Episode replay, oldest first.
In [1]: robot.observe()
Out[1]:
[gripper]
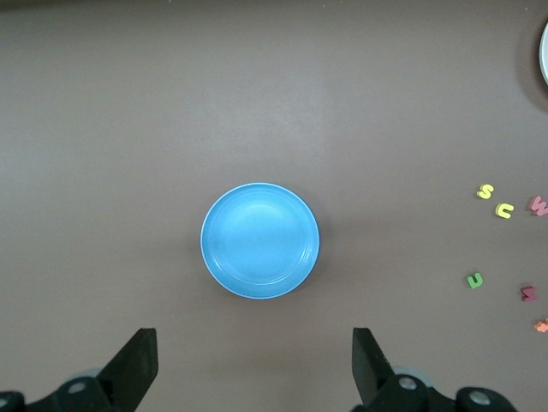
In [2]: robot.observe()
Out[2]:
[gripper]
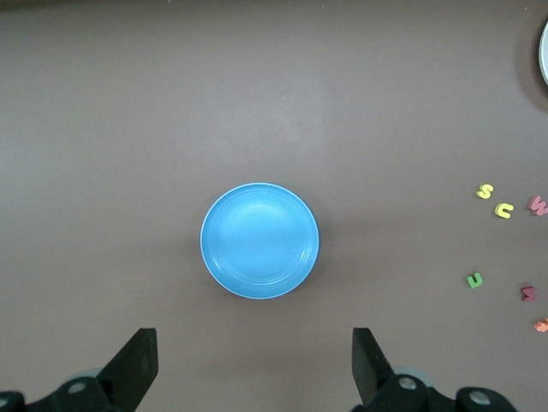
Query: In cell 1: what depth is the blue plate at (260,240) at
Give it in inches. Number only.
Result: 22.6
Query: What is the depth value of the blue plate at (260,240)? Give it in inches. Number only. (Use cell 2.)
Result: 22.6
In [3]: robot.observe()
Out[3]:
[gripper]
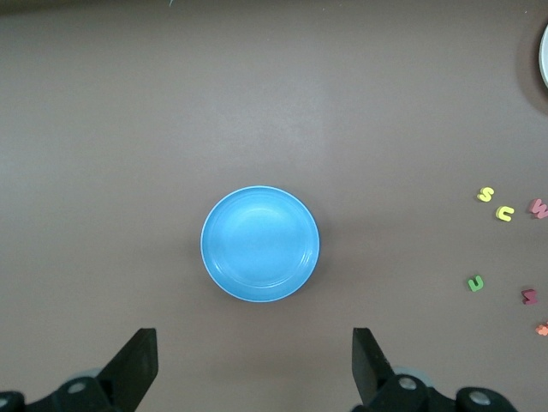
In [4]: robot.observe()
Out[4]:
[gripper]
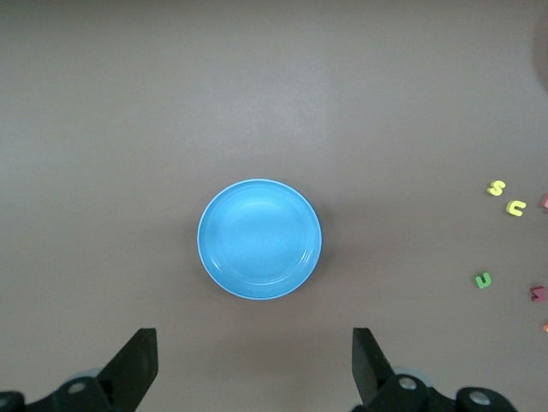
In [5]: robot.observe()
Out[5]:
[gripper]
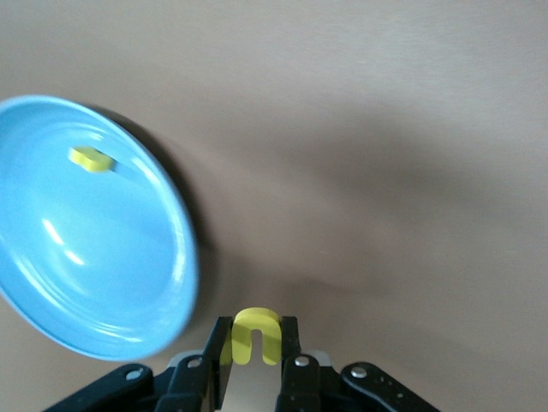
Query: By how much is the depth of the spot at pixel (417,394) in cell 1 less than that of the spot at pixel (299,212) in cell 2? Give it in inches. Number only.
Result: 18.2
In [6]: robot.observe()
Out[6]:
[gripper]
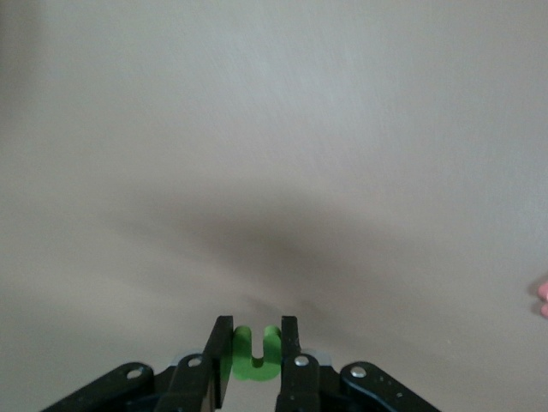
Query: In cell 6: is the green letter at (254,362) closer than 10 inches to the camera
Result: Yes.
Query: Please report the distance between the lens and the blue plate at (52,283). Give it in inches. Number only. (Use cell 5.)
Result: 11.0
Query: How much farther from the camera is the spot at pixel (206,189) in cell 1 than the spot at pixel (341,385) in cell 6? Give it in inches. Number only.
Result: 18.2
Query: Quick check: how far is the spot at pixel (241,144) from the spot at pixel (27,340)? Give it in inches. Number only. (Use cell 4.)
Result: 20.5
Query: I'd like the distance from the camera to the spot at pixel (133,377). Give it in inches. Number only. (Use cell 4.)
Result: 4.9
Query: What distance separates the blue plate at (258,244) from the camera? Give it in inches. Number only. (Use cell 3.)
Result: 22.6
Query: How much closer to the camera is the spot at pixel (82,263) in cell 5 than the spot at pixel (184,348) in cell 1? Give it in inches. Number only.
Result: 13.4
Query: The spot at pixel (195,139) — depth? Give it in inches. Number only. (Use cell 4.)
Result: 20.8
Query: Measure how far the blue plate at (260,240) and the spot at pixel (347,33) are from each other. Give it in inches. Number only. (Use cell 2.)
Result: 14.6
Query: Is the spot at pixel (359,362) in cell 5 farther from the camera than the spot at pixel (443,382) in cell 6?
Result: No.
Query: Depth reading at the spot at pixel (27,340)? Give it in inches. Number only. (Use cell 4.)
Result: 23.2
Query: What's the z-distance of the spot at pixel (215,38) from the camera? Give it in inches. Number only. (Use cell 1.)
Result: 21.1
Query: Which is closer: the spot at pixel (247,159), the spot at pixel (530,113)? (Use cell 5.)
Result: spot at pixel (530,113)
